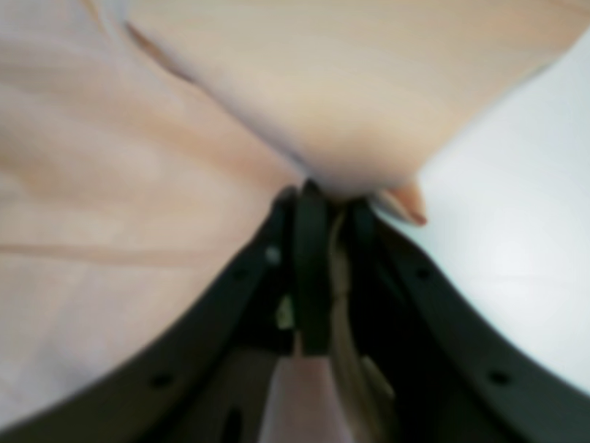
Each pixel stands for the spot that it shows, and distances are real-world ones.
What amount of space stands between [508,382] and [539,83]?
0.105 m

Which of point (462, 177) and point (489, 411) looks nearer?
point (489, 411)

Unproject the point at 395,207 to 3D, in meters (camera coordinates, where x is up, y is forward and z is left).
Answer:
(0.004, 0.125, -0.032)

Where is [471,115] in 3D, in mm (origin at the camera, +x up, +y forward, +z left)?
(33, 120, -55)

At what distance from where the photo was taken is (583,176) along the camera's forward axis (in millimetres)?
116

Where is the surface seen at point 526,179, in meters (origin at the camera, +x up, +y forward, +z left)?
(0.013, 0.122, -0.074)

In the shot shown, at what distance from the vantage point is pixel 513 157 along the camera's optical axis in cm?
12.3

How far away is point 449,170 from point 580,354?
6.9cm

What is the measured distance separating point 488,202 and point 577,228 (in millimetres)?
28

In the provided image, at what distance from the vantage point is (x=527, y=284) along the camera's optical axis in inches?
4.71

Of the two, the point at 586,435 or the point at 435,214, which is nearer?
the point at 586,435

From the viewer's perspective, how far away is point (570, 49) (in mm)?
118

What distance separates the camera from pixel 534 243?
120 millimetres

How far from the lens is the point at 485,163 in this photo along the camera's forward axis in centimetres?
12.6

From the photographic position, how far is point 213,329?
2.71 inches

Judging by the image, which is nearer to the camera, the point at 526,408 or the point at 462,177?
the point at 526,408

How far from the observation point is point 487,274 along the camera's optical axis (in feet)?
0.407

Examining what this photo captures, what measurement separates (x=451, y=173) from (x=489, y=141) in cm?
1.6

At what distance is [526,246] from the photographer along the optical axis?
0.120 metres

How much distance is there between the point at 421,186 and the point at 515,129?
36mm
